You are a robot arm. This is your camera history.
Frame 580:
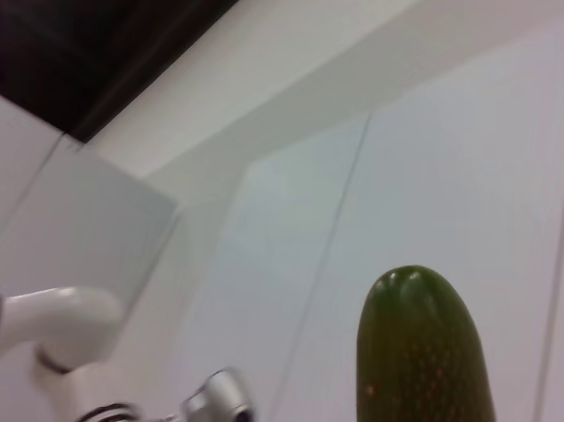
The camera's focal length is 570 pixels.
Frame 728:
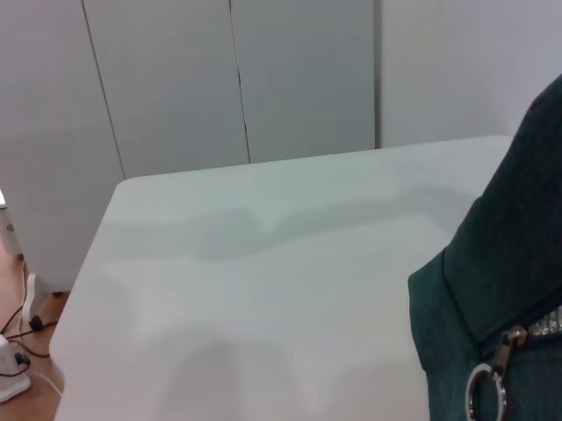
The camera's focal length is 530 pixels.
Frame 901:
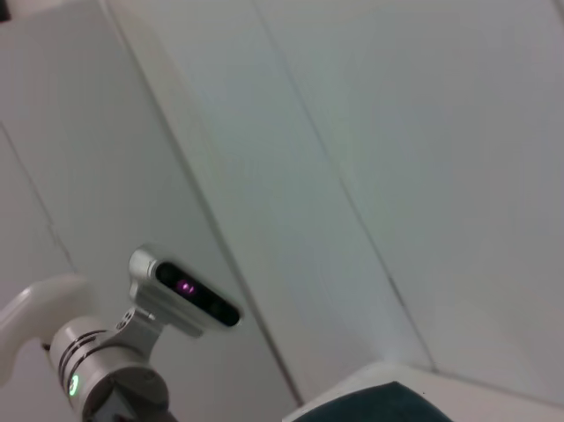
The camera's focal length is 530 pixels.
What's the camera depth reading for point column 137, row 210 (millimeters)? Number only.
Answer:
1261
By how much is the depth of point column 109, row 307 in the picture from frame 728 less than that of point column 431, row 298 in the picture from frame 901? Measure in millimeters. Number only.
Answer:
163
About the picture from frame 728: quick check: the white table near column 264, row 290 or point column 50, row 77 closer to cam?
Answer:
white table near column 264, row 290
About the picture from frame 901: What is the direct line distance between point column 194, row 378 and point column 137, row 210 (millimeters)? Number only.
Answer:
438
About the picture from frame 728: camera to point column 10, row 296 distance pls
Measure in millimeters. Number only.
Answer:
1833
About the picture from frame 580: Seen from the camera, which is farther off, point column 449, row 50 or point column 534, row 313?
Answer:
point column 449, row 50
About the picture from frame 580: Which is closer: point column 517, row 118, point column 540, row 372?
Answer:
point column 540, row 372
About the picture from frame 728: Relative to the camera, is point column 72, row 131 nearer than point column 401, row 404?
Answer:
no
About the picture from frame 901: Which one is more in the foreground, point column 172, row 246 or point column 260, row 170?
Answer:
point column 260, row 170
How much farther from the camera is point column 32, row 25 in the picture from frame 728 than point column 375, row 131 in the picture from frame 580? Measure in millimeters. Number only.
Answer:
513
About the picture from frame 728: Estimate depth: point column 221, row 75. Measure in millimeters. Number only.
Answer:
1313
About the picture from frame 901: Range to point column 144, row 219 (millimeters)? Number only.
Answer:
1264
